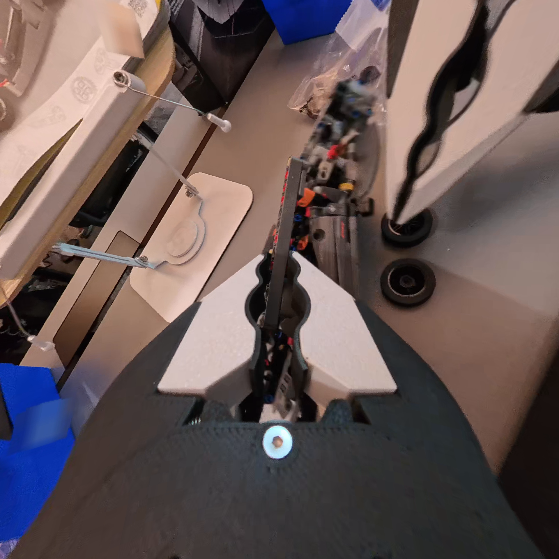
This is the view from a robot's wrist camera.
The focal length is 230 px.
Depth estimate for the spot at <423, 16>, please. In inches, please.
4.2 in
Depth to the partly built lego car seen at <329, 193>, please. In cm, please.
15.6 cm
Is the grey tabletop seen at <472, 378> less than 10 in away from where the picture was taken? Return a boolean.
True
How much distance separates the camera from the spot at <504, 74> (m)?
0.095 m
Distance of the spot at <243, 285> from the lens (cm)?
10.4 cm
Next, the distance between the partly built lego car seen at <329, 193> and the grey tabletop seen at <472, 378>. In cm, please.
17.5 cm
